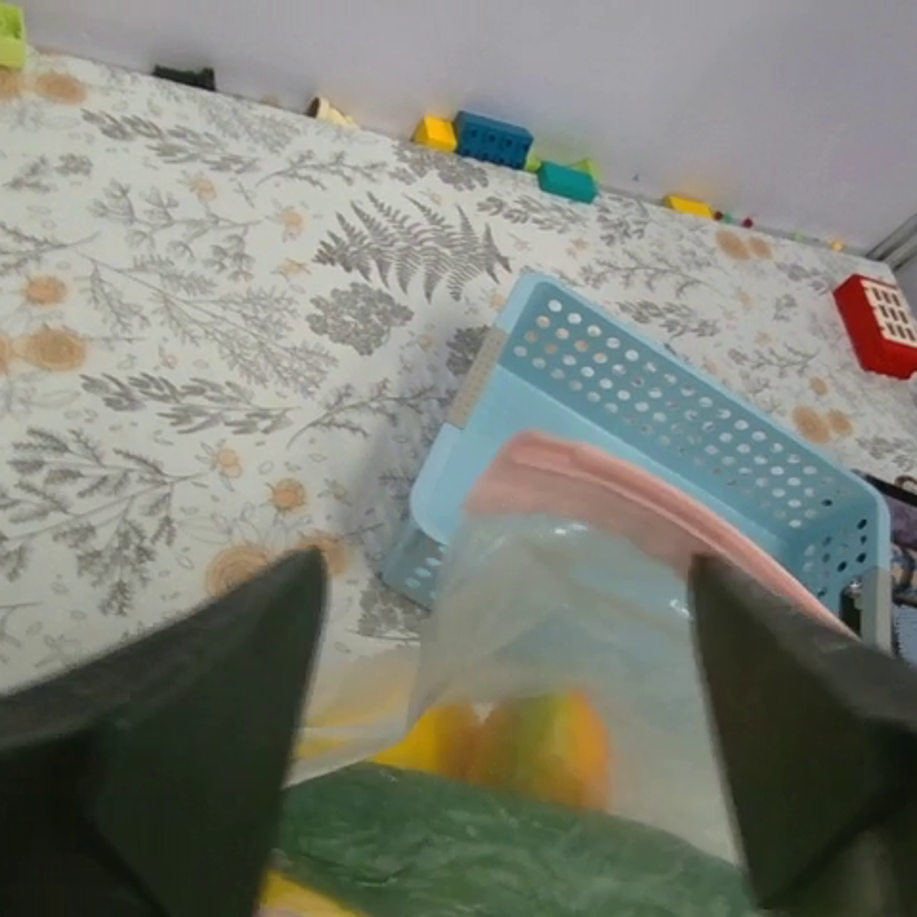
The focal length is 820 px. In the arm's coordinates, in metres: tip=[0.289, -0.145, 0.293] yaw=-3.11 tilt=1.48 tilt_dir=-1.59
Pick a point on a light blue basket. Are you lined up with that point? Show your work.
Light blue basket: at (570, 377)
Where the gripper would land if lowered vertically: (227, 829)
Gap right in the picture ≈ 0.165 m
Gap up in the picture ≈ 0.295 m
Picture right, in the arm's axes = (cos(yaw), sin(yaw)) = (cos(-3.11), sin(-3.11)) = (-1.000, -0.032)
Picture up, in the arm's axes = (-sin(yaw), cos(yaw)) = (0.032, -1.000)
Move = gap right × picture right + gap up × picture up = 0.165 × (-1.000, -0.032) + 0.295 × (0.032, -1.000) = (-0.156, -0.300) m
Goal = tip + move = (0.289, -0.145) + (-0.156, -0.300) = (0.133, -0.445) m
Distance to move = √((-0.156)² + (-0.300)²) = 0.338 m
Lined up (within 0.02 m)? 0.338 ≥ 0.02, so no
